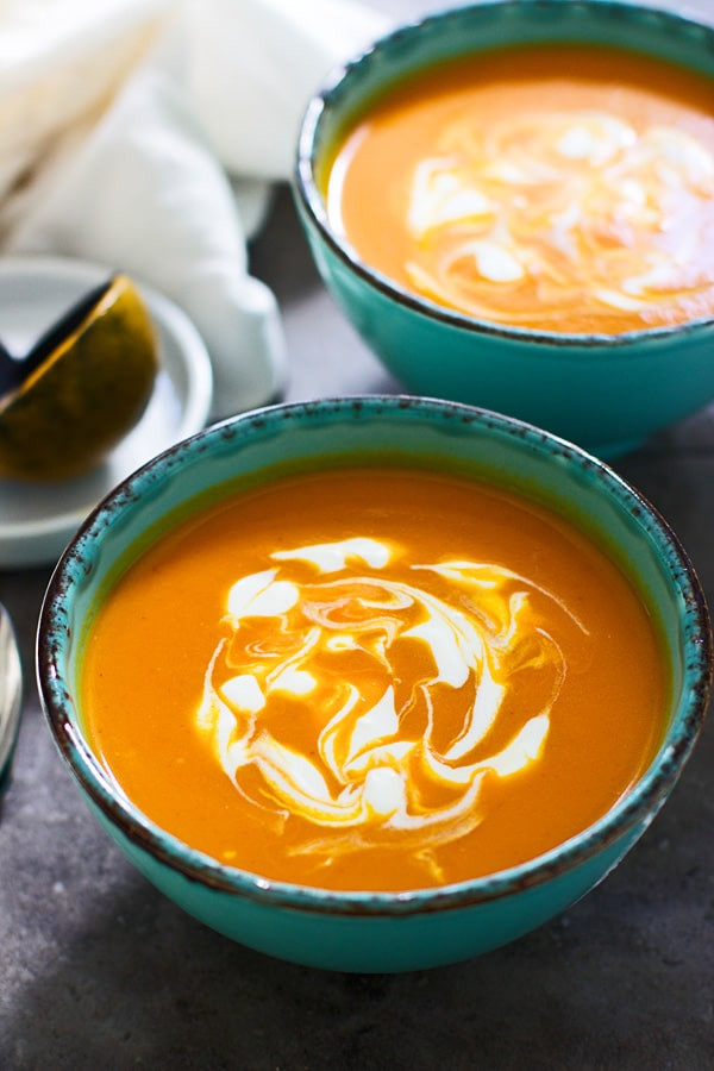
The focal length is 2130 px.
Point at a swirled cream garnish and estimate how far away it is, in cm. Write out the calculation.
Location: (375, 691)
Opposite edges: (196, 716), (564, 670)
Size in the image = sqrt((564 - 196)**2 + (716 - 670)**2) = 371 px
Actual size ~ 8.3 cm
Depth = focal length * actual size / size in the image = 2130 * 8.3 / 371 = 47.7 cm
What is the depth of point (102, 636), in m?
0.49
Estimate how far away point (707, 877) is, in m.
0.52
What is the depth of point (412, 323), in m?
0.55
